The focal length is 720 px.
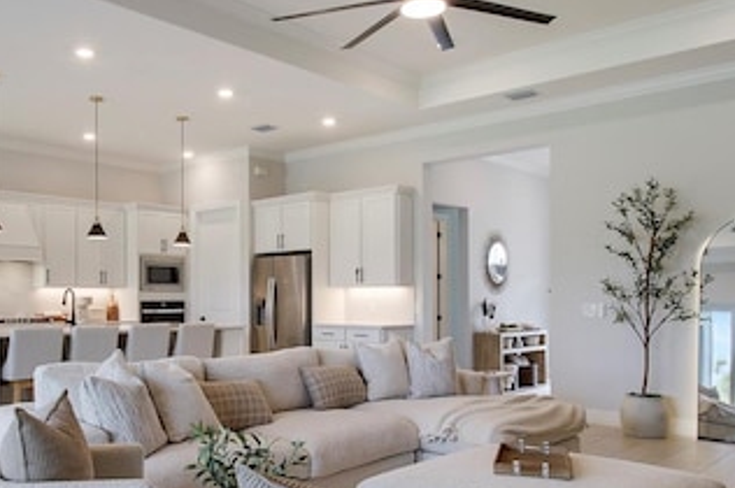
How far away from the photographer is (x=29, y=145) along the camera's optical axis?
8295mm

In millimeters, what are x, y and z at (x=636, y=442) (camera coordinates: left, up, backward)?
(-2159, -1656, -6185)

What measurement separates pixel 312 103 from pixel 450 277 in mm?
3621

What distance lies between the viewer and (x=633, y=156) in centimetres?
703

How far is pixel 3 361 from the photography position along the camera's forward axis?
5711 millimetres

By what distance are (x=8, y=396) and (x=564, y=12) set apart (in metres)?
5.48

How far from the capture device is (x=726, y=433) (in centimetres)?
632

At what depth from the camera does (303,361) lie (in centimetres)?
486

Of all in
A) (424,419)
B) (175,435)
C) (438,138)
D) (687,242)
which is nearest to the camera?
(175,435)

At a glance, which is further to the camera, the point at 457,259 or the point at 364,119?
the point at 457,259

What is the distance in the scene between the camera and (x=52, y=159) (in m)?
8.64

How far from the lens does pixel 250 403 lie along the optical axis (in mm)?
4026

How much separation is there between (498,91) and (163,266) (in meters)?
4.83

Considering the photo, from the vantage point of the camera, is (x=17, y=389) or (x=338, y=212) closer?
(x=17, y=389)

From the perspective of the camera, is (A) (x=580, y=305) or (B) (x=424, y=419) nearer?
(B) (x=424, y=419)

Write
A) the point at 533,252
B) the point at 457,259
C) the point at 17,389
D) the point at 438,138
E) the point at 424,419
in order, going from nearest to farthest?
1. the point at 424,419
2. the point at 17,389
3. the point at 438,138
4. the point at 457,259
5. the point at 533,252

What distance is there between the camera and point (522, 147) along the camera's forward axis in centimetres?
769

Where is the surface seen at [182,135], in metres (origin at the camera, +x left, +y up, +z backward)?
(2.15, 1.24, -8.24)

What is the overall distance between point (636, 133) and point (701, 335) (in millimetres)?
1866

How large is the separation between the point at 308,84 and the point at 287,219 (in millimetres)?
2394

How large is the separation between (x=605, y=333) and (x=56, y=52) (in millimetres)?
5368

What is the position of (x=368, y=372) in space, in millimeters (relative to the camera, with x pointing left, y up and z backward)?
(7, -926, -5110)

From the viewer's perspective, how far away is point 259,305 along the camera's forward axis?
8833 millimetres
